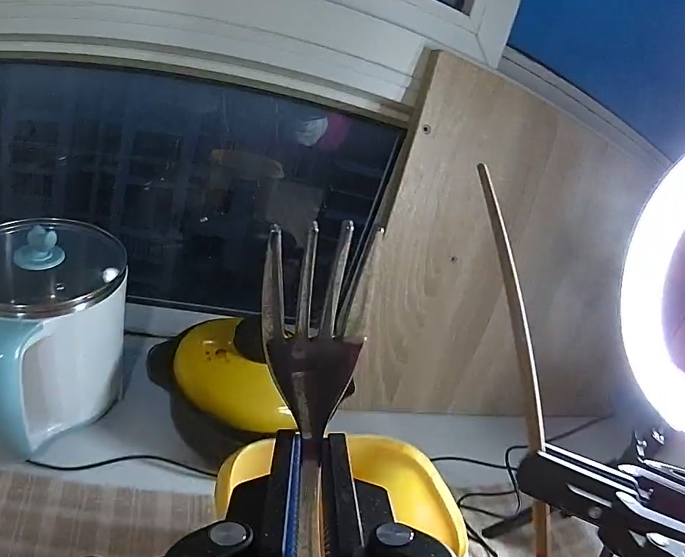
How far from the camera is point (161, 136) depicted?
45.0cm

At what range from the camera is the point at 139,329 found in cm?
51.0

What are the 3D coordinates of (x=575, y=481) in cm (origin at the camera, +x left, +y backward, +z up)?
(-9.5, -15.1, -7.7)

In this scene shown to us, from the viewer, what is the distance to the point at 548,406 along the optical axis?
651mm

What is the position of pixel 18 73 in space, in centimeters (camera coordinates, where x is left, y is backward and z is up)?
(33.8, -35.9, 23.7)

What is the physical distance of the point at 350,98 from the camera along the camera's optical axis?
1.442 feet

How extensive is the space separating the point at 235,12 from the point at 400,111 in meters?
0.20

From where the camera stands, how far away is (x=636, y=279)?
28.9cm

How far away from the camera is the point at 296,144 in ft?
1.63

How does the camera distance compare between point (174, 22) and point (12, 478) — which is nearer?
point (12, 478)

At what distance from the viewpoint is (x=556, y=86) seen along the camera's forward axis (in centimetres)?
51.8

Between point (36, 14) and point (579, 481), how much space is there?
1.681 ft

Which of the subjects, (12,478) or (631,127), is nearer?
(12,478)

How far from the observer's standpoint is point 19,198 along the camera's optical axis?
0.43 m

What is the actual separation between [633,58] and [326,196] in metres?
0.52

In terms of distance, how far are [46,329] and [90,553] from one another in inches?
6.98

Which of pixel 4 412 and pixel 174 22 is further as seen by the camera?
pixel 174 22

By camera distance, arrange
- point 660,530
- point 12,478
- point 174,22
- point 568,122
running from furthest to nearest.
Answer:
point 568,122
point 174,22
point 12,478
point 660,530

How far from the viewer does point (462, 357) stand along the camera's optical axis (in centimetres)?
54.9

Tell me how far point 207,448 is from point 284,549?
33.3cm

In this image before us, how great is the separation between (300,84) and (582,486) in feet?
1.34

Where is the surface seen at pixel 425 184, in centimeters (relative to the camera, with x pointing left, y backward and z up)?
(-8.3, -44.7, 9.6)

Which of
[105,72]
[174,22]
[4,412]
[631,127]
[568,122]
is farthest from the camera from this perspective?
[631,127]
